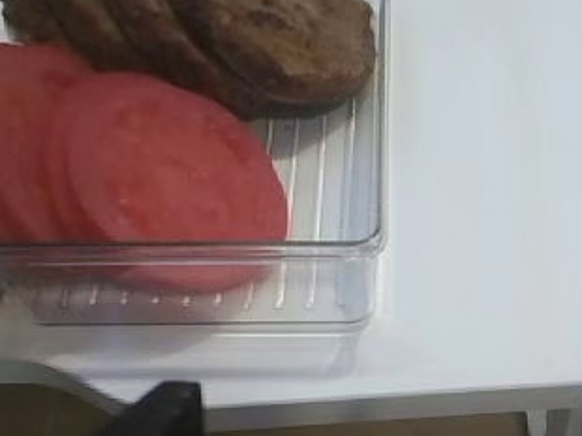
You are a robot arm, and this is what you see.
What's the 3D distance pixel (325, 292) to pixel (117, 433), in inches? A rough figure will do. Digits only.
9

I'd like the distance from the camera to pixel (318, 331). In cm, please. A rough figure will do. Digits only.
32

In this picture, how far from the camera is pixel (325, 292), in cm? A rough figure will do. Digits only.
33

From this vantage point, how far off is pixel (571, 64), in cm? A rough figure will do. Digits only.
39

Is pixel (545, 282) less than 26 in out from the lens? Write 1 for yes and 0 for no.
1

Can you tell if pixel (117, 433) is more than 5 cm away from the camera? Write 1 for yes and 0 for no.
1

